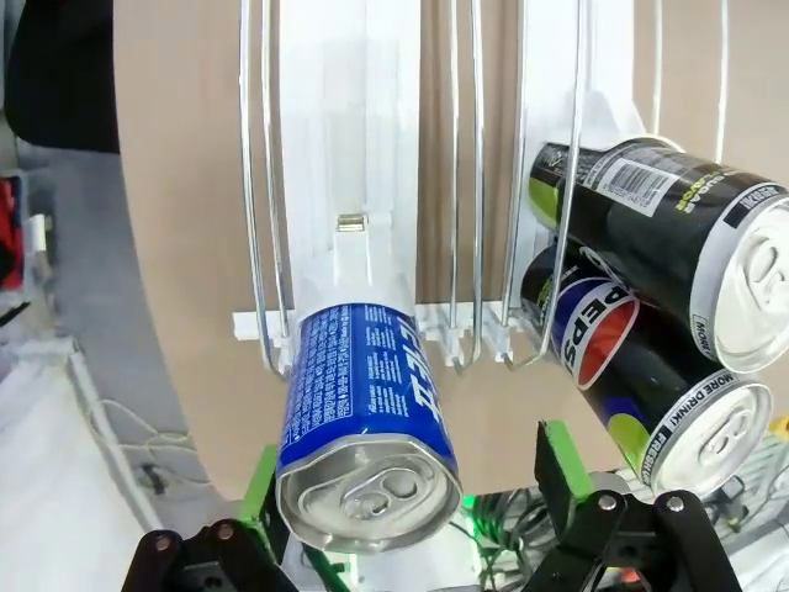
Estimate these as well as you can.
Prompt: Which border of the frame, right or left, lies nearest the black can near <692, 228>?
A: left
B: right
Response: B

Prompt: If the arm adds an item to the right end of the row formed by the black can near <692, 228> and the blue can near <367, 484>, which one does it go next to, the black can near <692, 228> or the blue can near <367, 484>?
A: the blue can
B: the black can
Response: B

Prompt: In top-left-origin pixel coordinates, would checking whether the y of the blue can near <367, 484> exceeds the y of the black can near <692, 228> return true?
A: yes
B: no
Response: A

